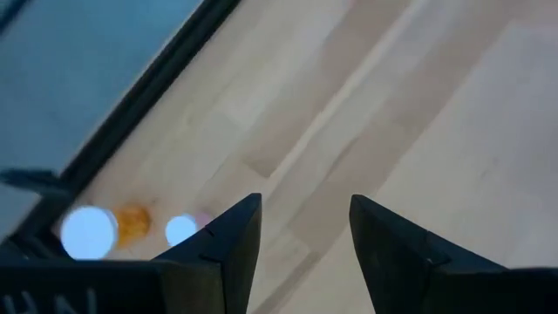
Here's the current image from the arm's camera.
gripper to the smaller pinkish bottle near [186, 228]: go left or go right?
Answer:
left
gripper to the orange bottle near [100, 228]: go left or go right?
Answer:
left
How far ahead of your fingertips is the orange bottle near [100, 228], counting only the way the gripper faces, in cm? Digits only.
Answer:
10.1
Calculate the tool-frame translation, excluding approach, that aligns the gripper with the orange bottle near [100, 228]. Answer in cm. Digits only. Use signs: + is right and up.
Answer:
(-16.0, -7.7)
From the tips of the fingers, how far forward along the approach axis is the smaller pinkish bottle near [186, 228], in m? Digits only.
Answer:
0.102
